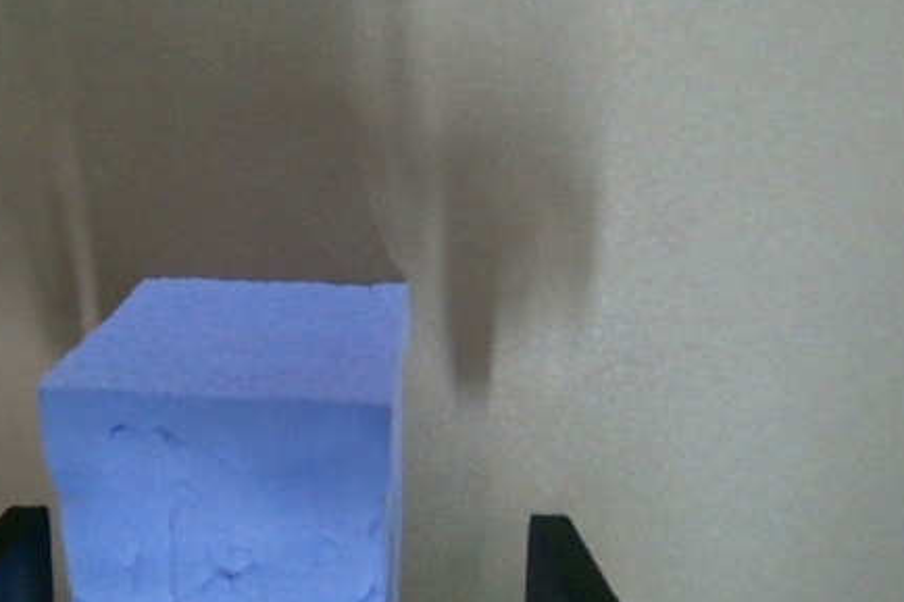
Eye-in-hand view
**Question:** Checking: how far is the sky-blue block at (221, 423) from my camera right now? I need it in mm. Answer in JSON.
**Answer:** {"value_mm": 126}

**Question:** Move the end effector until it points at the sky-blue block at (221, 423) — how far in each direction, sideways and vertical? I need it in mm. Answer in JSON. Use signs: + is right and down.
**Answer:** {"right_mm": -8, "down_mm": -38}

